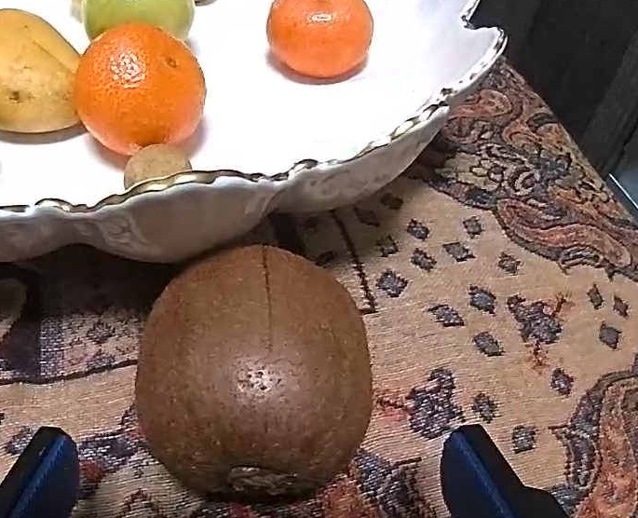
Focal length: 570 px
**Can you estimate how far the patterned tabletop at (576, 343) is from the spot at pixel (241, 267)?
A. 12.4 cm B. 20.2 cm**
A

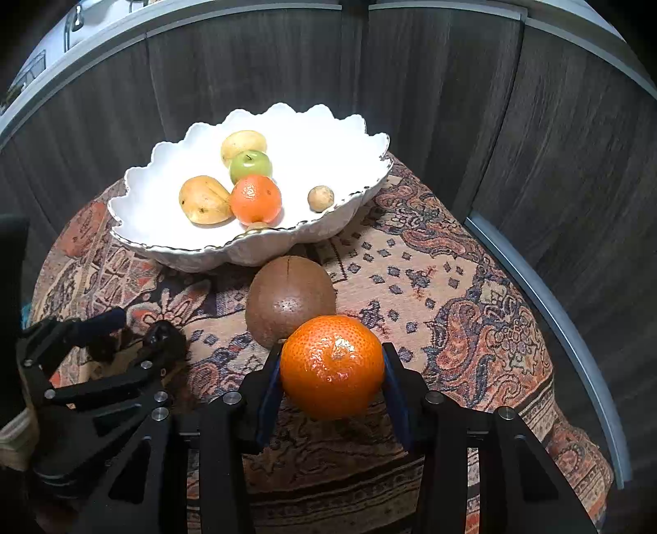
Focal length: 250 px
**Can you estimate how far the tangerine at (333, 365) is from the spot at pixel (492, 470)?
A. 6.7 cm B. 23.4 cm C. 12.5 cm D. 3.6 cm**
A

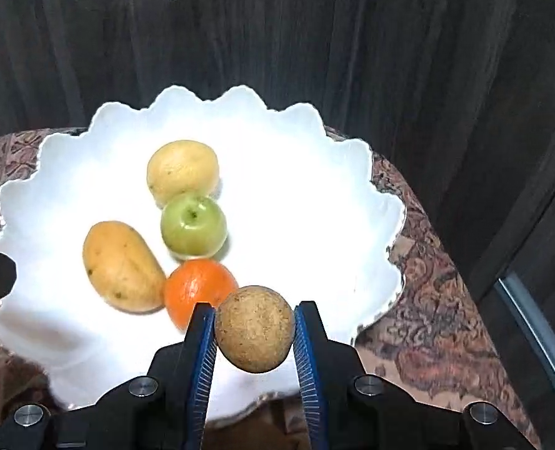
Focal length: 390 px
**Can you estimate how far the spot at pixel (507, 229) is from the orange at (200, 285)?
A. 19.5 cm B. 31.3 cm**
B

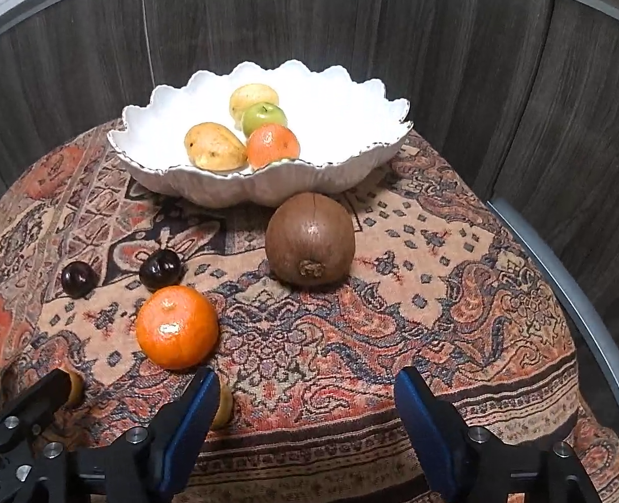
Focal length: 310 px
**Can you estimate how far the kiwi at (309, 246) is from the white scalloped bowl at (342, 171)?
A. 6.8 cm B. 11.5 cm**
A

